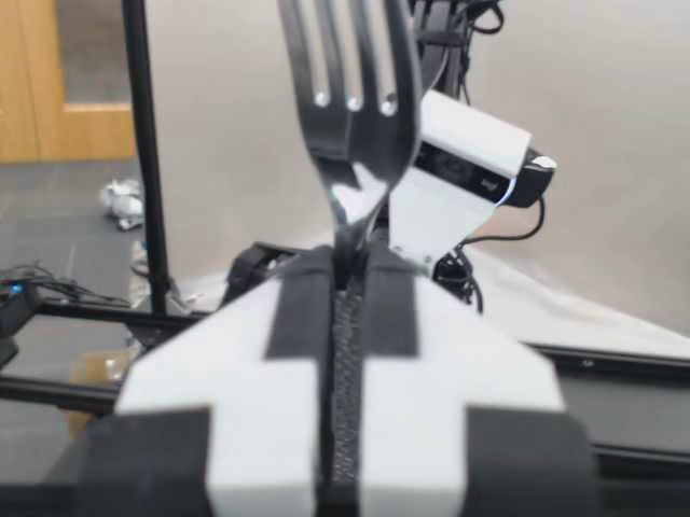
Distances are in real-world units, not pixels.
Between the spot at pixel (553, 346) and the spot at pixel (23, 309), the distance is 0.636 m.
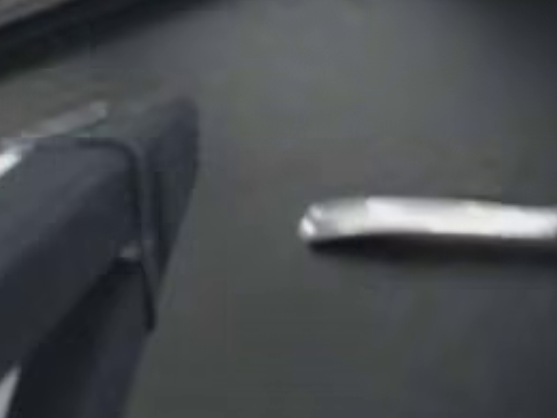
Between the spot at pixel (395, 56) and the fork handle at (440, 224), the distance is 0.114 m.
